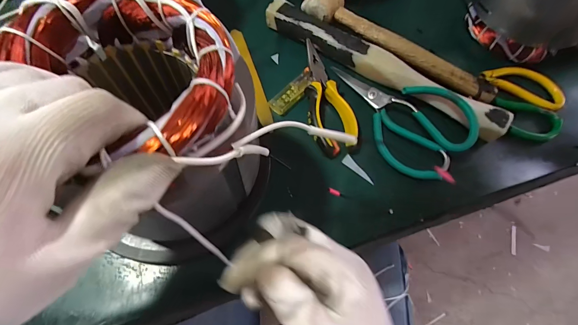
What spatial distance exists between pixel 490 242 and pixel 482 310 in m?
0.28

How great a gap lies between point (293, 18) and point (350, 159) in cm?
19.9

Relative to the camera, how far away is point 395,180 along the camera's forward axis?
31.8 cm

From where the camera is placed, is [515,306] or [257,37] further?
[515,306]

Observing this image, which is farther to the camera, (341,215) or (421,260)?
(421,260)

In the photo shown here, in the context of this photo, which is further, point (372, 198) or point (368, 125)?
point (368, 125)

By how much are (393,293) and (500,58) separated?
0.38 metres

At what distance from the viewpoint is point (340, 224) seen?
0.30 m

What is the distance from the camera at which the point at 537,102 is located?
36.5 centimetres

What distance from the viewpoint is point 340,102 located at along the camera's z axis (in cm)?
34.3

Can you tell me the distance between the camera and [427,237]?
111.7 centimetres

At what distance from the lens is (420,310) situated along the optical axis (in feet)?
3.38

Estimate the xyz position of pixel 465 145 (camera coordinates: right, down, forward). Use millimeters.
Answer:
(191, -18, 313)

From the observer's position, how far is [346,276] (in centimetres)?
17.1

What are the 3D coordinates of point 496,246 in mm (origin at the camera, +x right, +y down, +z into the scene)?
(827, 334, 1154)

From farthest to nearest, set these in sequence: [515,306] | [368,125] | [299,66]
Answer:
[515,306]
[299,66]
[368,125]

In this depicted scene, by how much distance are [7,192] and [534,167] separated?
456 millimetres

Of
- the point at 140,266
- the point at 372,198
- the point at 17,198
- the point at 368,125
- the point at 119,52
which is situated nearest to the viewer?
the point at 17,198

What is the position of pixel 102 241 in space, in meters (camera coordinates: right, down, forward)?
(-0.079, 0.034, 0.123)

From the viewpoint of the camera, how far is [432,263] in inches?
42.57

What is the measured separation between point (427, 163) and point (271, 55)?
0.24 meters

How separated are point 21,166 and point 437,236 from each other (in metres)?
1.25

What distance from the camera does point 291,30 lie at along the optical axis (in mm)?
382
